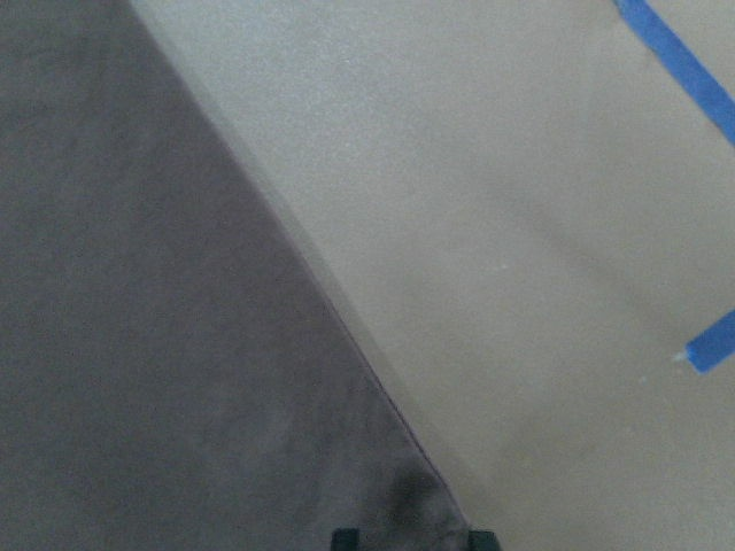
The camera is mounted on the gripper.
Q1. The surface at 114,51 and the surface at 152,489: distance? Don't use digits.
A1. six inches

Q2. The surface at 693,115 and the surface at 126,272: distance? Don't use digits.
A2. eight inches

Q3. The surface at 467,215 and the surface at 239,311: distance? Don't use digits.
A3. three inches

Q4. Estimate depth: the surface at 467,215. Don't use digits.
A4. seven inches

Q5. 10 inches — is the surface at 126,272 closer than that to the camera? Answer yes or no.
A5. yes

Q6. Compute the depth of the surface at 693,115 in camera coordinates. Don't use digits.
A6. seven inches

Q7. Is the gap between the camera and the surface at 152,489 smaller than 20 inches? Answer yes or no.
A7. yes

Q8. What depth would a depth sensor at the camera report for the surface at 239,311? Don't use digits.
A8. seven inches

